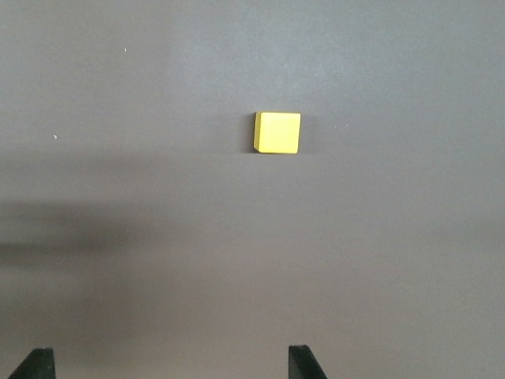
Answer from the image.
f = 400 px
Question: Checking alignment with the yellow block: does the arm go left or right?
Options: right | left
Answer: right

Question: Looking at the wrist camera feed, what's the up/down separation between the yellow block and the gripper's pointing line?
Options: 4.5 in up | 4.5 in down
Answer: 4.5 in up

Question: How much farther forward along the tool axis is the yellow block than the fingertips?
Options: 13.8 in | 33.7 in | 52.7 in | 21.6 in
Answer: 13.8 in

